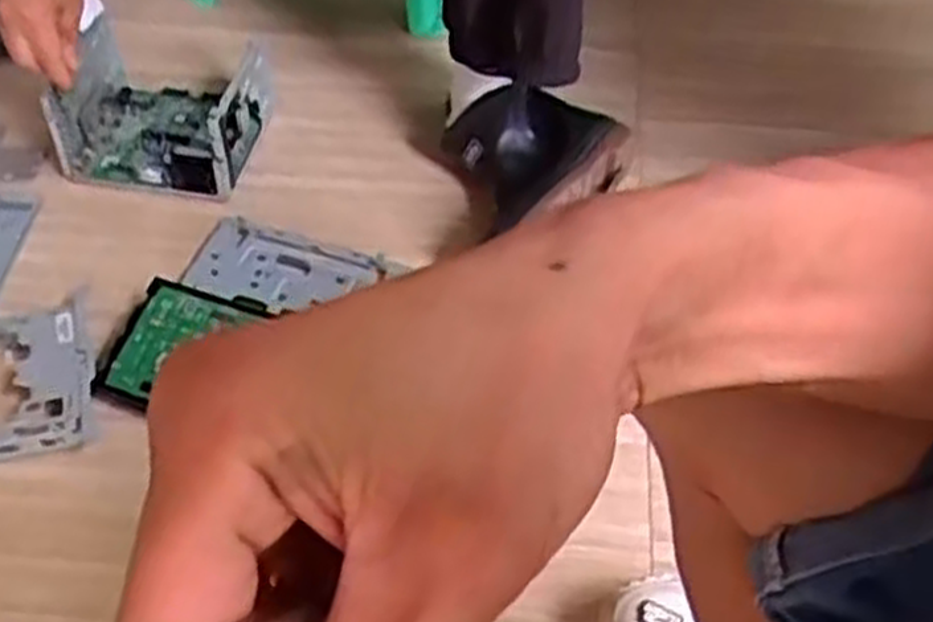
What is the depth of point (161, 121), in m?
0.991
